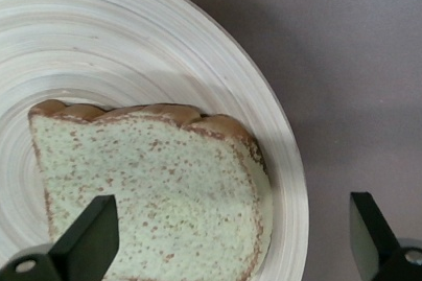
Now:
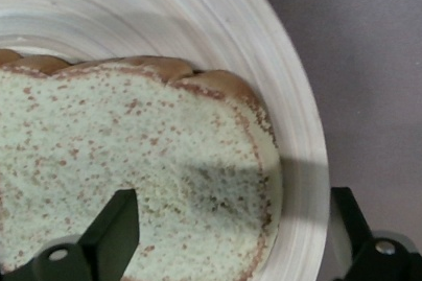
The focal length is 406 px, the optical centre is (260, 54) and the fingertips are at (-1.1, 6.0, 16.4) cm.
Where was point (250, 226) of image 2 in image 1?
[247, 236]
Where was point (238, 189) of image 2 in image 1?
[237, 207]
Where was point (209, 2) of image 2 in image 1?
[210, 64]
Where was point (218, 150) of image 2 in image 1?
[221, 178]
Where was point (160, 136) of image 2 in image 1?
[176, 167]
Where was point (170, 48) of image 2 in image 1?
[182, 97]
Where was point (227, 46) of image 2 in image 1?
[225, 96]
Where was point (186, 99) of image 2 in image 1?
[195, 139]
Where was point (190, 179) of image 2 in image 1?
[200, 200]
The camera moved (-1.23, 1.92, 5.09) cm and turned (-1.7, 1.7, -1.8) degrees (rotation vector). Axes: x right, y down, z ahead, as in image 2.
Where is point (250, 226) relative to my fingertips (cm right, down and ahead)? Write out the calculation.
In image 1: (247, 236)
Lens distortion: small
Without the rotation = (247, 236) rotated by (1.7, -1.7, 1.8) degrees = (230, 221)
Shift in x = 230 − 250 = -20 px
Pixels from centre = 230 − 260 = -30 px
Depth = (focal length × move right − pixels from centre × move ahead) / shift = (406 × (-1.23) − (-30) × 5.09) / (-20) = (-499.38 − (-152.7)) / (-20) = -346.68 / (-20) = 17.3 cm
Right of the camera = (x − centre x) × depth / focal length = (250 − 260) × 17.3 / 406 = -0.4 cm
Down from the camera = (y − centre y) × depth / focal length = (226 − 54) × 17.3 / 406 = 7.3 cm
From the fingertips = (right, down, depth) − fingertips = (-0.4, 7.3, 17.3) − (-1.1, 6.0, 16.4) = (0.7, 1.3, 0.9) cm
Between the fingers? maybe
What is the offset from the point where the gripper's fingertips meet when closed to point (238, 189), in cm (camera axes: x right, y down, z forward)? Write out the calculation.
In image 1: (237, 207)
Lens distortion: small
Without the rotation = (237, 207) rotated by (1.7, -1.7, 1.8) degrees = (221, 193)
Shift in x = 221 − 238 = -17 px
Pixels from centre = 221 − 260 = -39 px
Depth = (focal length × move right − pixels from centre × move ahead) / shift = (406 × (-1.23) − (-39) × 5.09) / (-17) = (-499.38 − (-198.51)) / (-17) = -300.87 / (-17) = 17.7 cm
Right of the camera = (x − centre x) × depth / focal length = (238 − 260) × 17.7 / 406 = -1.0 cm
Down from the camera = (y − centre y) × depth / focal length = (189 − 54) × 17.7 / 406 = 5.9 cm
From the fingertips = (right, down, depth) − fingertips = (-1.0, 5.9, 17.7) − (-1.1, 6.0, 16.4) = (0.1, -0.1, 1.3) cm
Between the fingers? maybe
